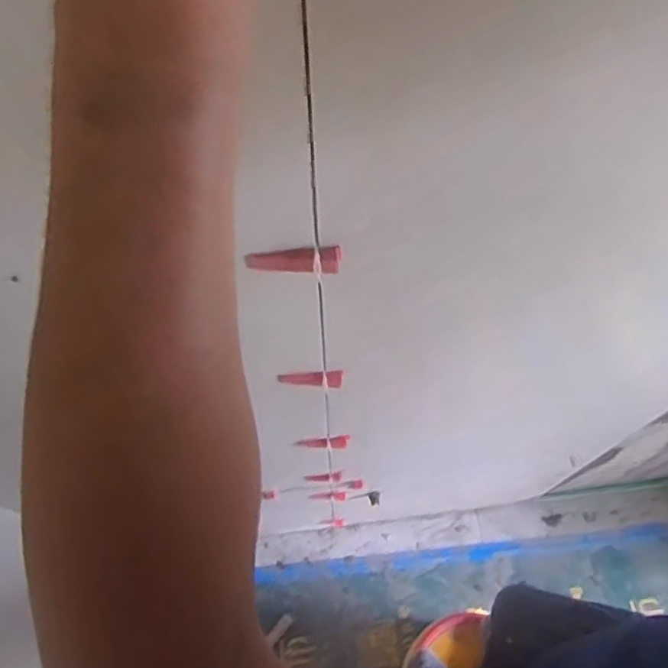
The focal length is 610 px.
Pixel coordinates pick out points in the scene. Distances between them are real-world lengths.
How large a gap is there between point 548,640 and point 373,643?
1.03 m

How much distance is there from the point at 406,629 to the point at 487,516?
385 millimetres

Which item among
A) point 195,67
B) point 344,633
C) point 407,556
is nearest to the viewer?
point 195,67

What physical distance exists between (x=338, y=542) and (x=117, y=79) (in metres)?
1.68

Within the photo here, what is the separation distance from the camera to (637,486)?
5.685 feet

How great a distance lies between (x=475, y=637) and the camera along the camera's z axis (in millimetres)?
1326

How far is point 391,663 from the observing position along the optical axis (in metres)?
1.53

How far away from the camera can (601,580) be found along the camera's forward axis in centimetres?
169.6

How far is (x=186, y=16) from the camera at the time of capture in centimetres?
15.9

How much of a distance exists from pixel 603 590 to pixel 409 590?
1.812ft

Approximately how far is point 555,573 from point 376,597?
0.49 m

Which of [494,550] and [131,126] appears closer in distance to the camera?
[131,126]

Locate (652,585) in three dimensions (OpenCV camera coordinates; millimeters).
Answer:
(895, 706, 1709)

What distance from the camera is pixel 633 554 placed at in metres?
1.73

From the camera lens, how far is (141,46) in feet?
0.53

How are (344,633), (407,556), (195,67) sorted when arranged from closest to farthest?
(195,67), (344,633), (407,556)

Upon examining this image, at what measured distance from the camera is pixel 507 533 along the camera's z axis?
171.7cm

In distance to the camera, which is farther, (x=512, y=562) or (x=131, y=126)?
(x=512, y=562)

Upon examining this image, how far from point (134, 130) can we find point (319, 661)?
1574 mm

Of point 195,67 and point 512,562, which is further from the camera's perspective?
point 512,562

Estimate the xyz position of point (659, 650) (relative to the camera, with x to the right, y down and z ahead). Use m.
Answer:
(0.218, 0.211, 0.407)

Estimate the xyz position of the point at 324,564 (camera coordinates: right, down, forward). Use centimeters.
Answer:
(-2.6, 63.0, 166.3)

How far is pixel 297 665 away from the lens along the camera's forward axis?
1444 mm
